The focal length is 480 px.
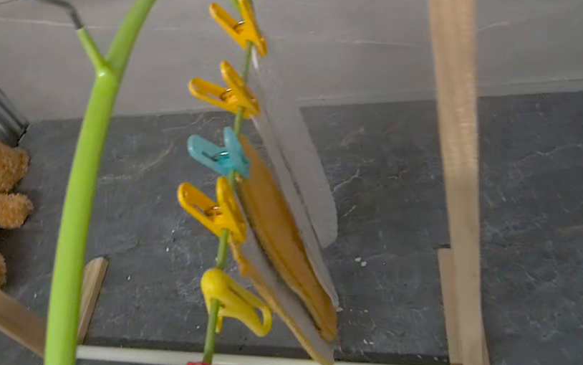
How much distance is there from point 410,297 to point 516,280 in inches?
3.74

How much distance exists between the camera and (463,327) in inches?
12.89

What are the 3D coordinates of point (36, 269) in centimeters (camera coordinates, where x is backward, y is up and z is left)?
(-64.1, -11.3, 35.7)

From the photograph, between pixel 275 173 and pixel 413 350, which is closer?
pixel 275 173

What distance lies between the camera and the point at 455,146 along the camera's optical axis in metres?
0.193

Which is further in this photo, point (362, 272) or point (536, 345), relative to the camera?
point (362, 272)

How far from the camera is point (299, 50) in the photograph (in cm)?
62.0

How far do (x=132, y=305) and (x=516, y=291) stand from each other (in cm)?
40.6

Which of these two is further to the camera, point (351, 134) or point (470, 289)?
point (351, 134)

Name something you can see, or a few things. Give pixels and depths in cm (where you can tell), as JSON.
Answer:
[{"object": "orange-yellow insole", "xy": [280, 234], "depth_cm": 34.3}, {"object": "rack post", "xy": [447, 71], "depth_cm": 16.5}, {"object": "green hanger", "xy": [75, 219]}]

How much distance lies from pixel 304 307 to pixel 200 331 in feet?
0.593

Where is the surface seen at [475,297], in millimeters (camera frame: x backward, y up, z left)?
(-291, -57, -98)

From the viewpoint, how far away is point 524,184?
0.540m

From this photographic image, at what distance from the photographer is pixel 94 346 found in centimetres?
54.8

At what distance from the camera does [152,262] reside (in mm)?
602

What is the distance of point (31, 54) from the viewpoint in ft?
2.367

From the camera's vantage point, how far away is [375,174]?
592 mm

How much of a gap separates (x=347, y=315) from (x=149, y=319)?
0.745ft
